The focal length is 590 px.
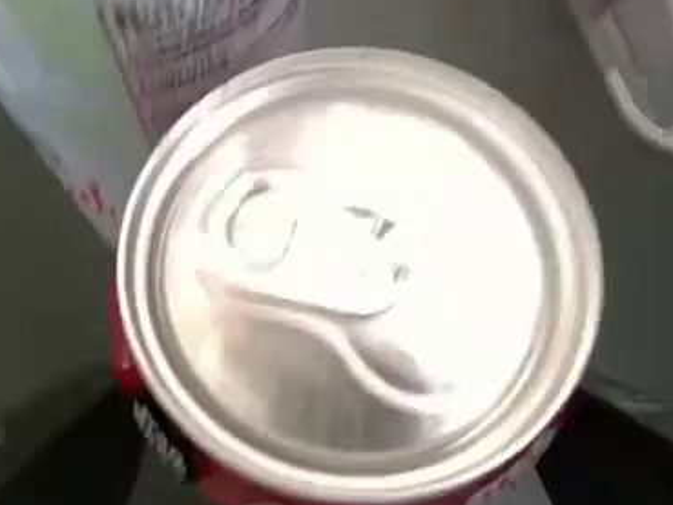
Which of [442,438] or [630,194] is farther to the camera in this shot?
[630,194]

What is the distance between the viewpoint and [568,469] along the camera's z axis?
3.67 inches

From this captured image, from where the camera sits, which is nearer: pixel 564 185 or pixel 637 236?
pixel 564 185

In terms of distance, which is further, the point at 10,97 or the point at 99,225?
the point at 99,225

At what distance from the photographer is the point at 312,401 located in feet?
0.218

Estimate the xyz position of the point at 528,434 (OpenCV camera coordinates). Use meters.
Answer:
(0.021, 0.020, 0.066)

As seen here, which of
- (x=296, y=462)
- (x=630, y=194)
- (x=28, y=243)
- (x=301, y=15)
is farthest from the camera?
(x=630, y=194)

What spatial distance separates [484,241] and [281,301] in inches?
0.99

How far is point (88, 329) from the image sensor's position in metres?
0.185

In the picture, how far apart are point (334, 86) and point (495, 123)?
0.066ft

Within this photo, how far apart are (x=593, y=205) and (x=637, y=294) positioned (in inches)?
1.33

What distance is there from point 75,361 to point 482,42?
19.1 centimetres

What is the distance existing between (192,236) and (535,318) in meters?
0.041

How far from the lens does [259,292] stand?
6.8 cm

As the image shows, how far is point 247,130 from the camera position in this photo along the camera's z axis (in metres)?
0.073

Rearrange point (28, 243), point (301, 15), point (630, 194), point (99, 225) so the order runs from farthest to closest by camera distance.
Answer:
point (630, 194) > point (28, 243) > point (99, 225) > point (301, 15)

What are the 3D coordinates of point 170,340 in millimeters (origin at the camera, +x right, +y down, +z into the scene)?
(-19, 10, 67)

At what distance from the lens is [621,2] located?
0.248 metres

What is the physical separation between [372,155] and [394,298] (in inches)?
0.71

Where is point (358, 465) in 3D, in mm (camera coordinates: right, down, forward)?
(2, 23, 64)

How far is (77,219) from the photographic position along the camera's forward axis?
0.198m

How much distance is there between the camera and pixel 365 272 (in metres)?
0.070

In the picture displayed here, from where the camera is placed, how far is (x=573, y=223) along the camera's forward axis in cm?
7.2
